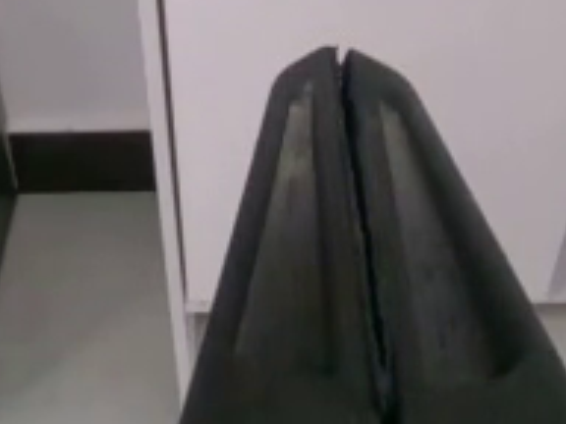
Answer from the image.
Estimate the real-world distance between point (28, 30) and point (514, 22).
47.2cm
what is distance of point (549, 204) to the camera
62.1cm
How far is point (63, 39) from me, looking through this camera?
84.4cm
